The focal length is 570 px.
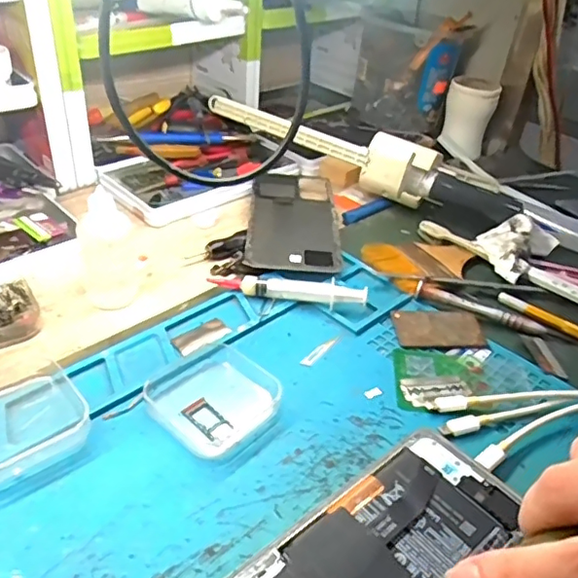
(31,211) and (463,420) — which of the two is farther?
(31,211)

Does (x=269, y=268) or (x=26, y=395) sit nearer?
(x=26, y=395)

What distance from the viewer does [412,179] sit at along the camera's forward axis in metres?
0.516

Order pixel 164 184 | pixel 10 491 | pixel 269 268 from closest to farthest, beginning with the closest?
pixel 10 491 < pixel 269 268 < pixel 164 184

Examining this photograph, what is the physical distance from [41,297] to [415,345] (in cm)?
25.8

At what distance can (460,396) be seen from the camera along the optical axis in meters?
0.339

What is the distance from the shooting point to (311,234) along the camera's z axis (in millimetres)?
461

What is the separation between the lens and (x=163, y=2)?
524mm

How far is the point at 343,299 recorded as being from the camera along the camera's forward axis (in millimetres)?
398

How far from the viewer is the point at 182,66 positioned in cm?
65.9

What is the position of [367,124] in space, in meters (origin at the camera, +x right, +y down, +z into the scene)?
(0.092, -0.194, 0.671)

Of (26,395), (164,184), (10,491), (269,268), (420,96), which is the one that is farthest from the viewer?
(420,96)

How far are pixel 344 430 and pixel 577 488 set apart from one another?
5.71 inches

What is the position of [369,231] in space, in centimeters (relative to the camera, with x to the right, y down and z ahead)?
(7.2, -5.2, 51.3)

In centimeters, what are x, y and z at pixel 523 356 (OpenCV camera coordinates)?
(15.6, 4.5, 38.0)

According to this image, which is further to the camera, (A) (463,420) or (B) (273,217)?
(B) (273,217)

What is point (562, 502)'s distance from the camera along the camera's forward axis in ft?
0.642

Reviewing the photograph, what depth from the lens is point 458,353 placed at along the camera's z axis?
379mm

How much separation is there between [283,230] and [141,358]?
6.75 inches

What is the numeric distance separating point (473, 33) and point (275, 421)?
513 millimetres

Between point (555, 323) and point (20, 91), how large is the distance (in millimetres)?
443

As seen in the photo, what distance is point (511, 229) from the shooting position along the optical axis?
18.92 inches

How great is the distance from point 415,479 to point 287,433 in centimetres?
7.2
